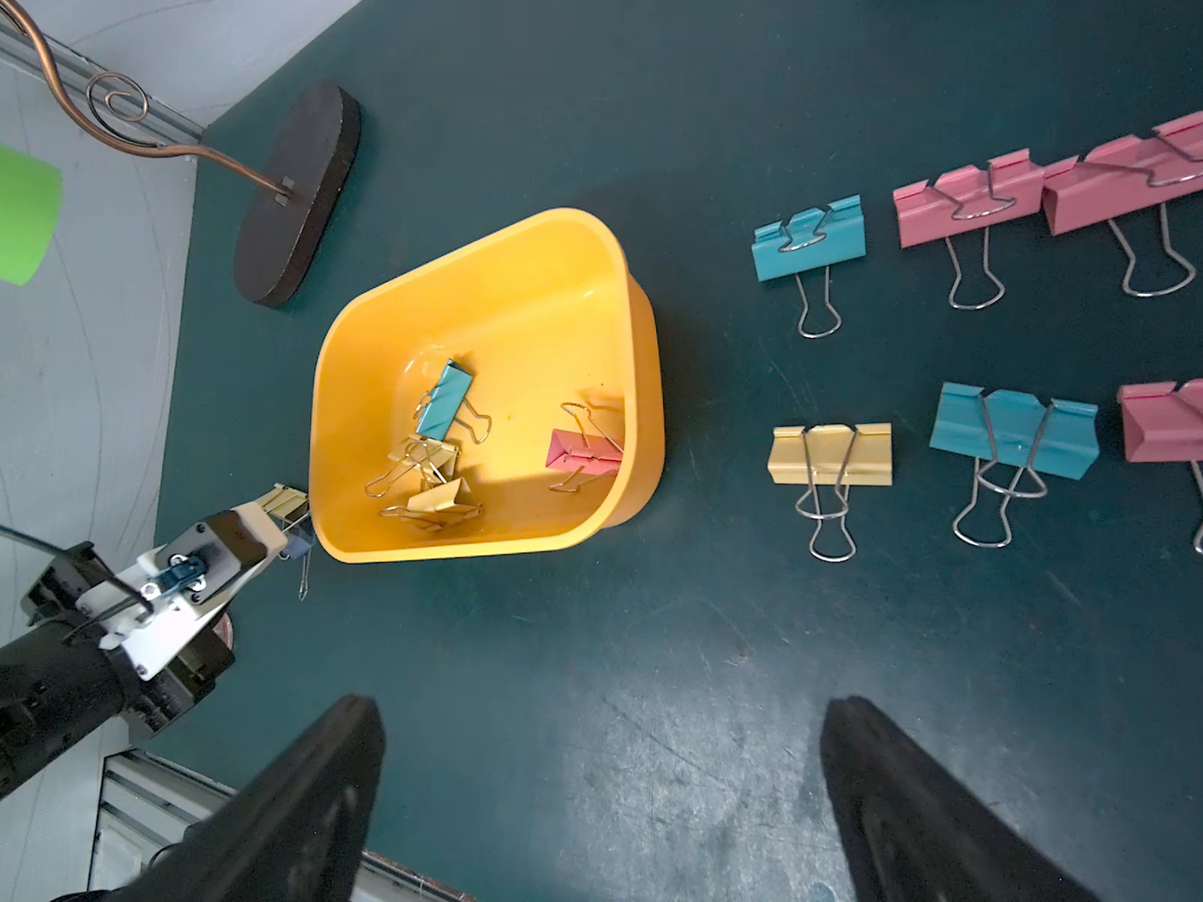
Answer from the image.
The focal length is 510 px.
1. Quick check: width of the blue clip at (x=1014, y=411)?
A: 3cm B: 9cm C: 5cm
A
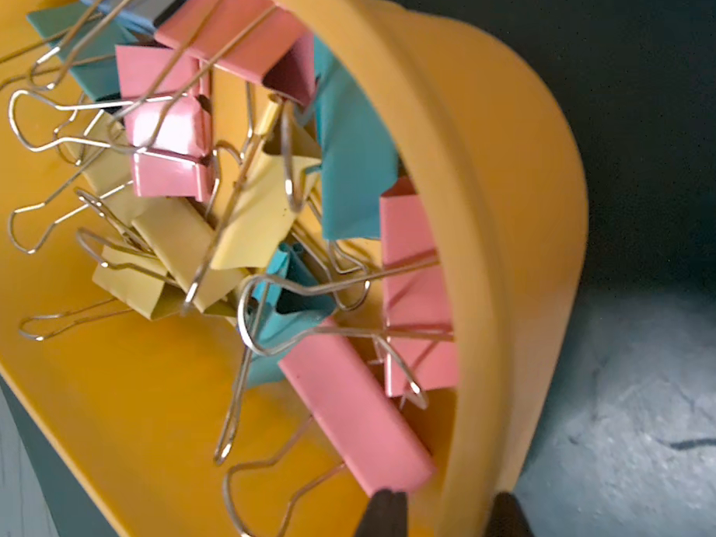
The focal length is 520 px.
2. Quick check: width of the pink clip at (x=386, y=458)? Measure in cm. No need to be exact.
2cm
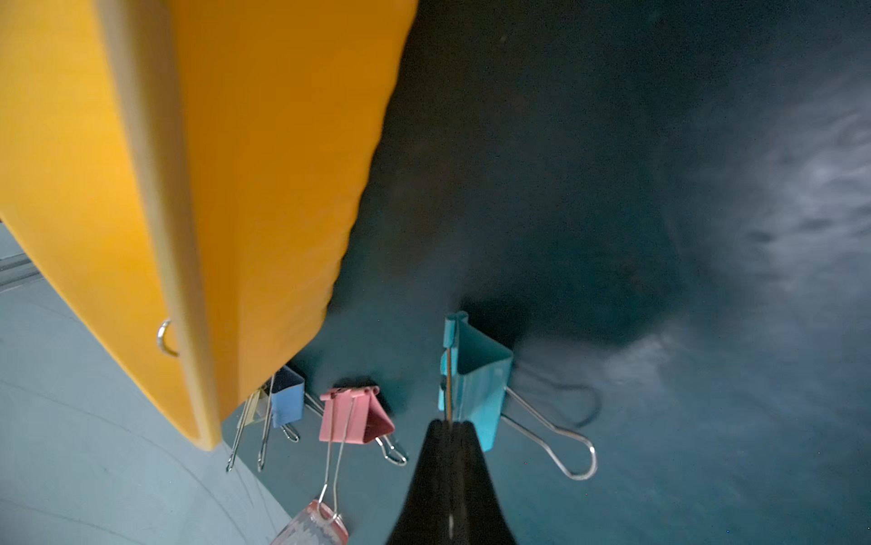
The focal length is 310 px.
3. Quick check: width of the pink binder clip at (x=370, y=423)?
A: 6cm B: 3cm
B
